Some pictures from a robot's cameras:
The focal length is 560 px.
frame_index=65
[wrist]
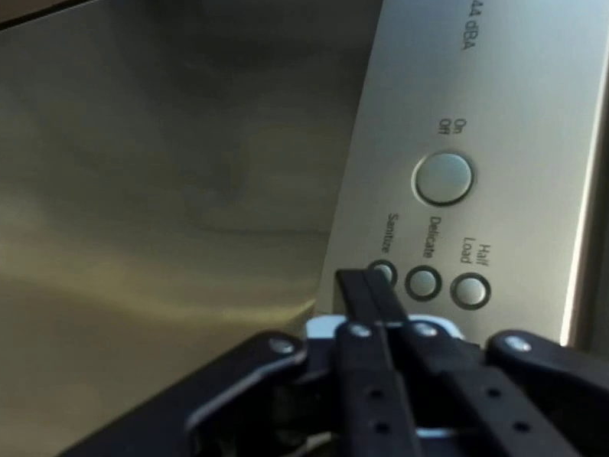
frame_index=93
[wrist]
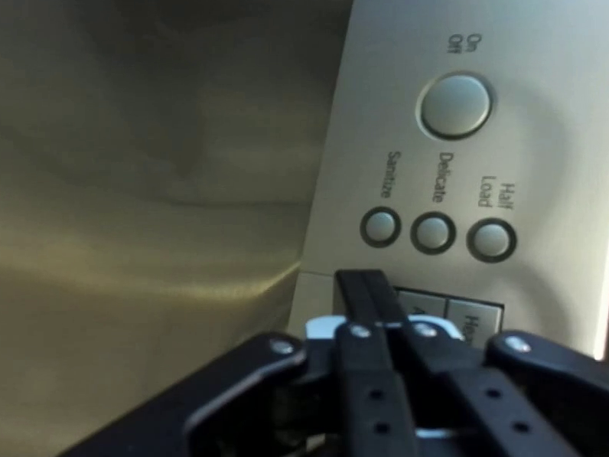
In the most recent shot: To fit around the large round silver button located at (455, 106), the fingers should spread 2.1cm.
